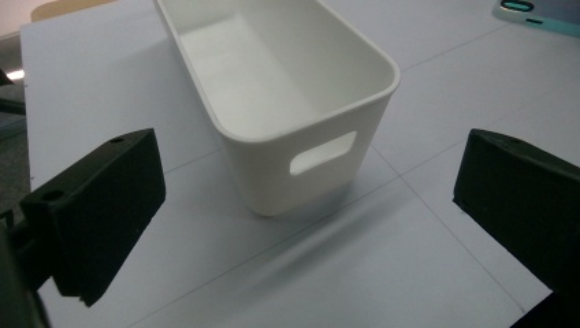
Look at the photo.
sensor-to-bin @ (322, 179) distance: 186 mm
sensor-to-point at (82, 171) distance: 64 mm
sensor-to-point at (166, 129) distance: 256 mm
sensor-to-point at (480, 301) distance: 174 mm
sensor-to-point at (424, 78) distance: 286 mm
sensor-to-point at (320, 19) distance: 195 mm
